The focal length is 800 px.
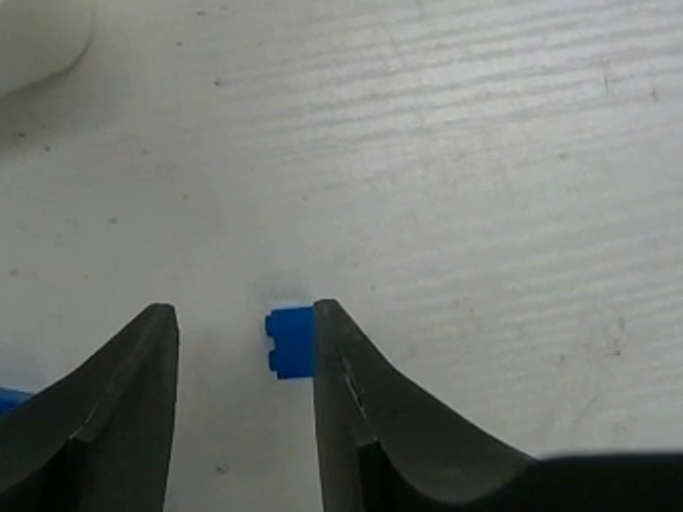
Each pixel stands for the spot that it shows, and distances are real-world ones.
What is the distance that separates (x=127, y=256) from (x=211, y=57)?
0.051m

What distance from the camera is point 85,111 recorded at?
0.610 ft

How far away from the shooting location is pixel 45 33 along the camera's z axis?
0.156 m

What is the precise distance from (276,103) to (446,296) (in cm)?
5.9

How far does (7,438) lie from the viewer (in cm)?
8.3

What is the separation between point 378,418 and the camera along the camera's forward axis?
0.091 m

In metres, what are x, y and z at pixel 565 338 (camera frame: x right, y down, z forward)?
(0.050, 0.018, 0.184)

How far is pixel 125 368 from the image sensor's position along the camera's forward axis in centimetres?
10.6

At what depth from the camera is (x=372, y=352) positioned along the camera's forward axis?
0.115 m

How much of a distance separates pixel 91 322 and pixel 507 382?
98 millimetres

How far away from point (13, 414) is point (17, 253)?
4.19 inches

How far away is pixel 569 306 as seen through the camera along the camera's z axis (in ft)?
0.602

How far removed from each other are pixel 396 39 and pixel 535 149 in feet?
0.133

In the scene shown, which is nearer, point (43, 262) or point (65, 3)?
point (65, 3)

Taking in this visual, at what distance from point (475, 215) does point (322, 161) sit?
37mm

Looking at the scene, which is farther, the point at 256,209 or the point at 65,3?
the point at 256,209

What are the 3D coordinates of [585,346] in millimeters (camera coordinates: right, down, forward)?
(54, 20, 183)

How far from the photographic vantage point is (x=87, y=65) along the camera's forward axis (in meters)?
0.186

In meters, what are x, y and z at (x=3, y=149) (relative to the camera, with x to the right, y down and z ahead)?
(-0.083, -0.026, 0.187)

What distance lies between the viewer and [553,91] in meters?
0.183
